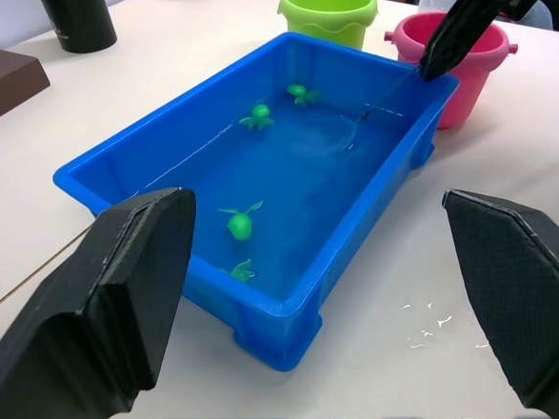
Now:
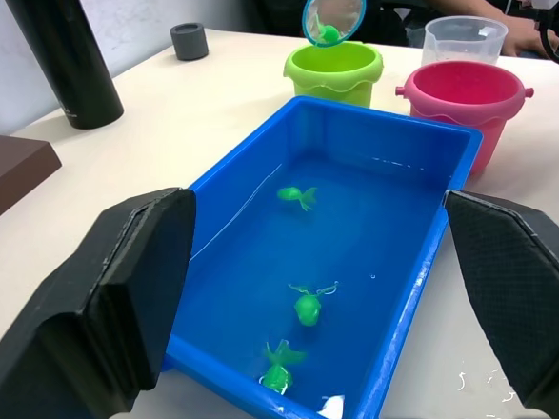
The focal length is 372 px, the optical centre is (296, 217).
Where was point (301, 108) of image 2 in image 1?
[289, 44]
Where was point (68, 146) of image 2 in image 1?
[58, 67]
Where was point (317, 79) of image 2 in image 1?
[309, 17]
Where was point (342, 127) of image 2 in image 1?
[327, 66]
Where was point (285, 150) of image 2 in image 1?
[269, 85]
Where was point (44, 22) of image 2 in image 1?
out of view
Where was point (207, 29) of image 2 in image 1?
out of view
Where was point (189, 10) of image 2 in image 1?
out of view
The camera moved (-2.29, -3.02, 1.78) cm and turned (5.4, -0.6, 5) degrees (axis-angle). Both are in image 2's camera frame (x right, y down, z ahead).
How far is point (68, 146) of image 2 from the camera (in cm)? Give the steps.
In image 1: (58, 67)
Lens distortion: small
Without the rotation = (58, 67) rotated by (-5.4, 0.6, -5) degrees = (60, 127)
Parallax in y = 127 - 146 = -19 px
Pixels from centre = 127 - 217 = -90 px
Depth = (focal length * move down - pixels from centre * move ahead) / parallax = (372 * (-3.02) - (-90) * 1.78) / (-19) = (-1123.44 - (-160.2)) / (-19) = -963.24 / (-19) = 50.7 cm
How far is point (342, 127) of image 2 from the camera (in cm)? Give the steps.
In image 1: (327, 66)
Lens distortion: small
Without the rotation = (327, 66) rotated by (-5.4, 0.6, -5) degrees = (318, 103)
Parallax in x = 318 - 342 = -24 px
Pixels from centre = 318 - 296 = 22 px
Depth = (focal length * move right - pixels from centre * move ahead) / parallax = (372 * (-2.29) - 22 * 1.78) / (-24) = (-851.88 - 39.16) / (-24) = -891.04 / (-24) = 37.1 cm
